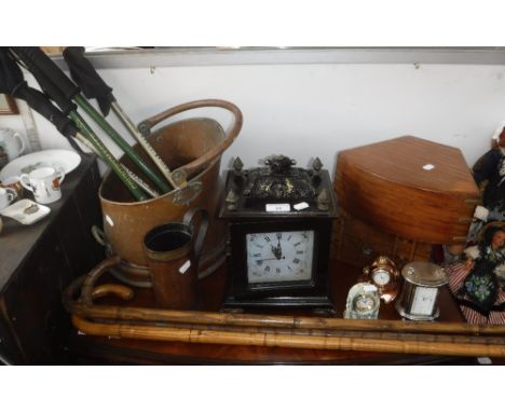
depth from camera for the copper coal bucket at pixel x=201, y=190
142.2 cm
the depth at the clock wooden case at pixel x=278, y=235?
136.0 cm
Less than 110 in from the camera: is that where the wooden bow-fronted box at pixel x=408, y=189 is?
yes
